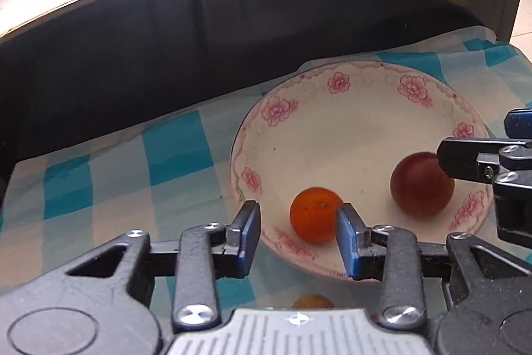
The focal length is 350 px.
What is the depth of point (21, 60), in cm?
21.1
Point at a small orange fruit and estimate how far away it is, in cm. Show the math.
Location: (315, 214)
Opposite edges: (307, 242), (320, 187)
Apparent size = √((320 − 307)² + (242 − 187)²) = 57 px
Real size ≈ 3.5 cm
Distance from the camera = focal length × real size ÷ apparent size = 350 × 3.5 ÷ 57 = 21.5 cm
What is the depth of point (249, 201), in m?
0.143
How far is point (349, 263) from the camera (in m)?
0.104
